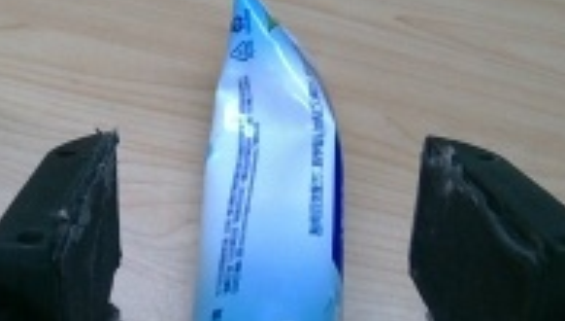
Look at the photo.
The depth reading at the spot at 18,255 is 6.8 centimeters.
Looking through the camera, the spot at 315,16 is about 28.8 centimeters away.
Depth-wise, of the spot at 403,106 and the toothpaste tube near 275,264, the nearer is the toothpaste tube near 275,264.
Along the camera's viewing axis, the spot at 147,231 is 21.0 centimeters out.
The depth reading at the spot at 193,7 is 28.3 centimeters.
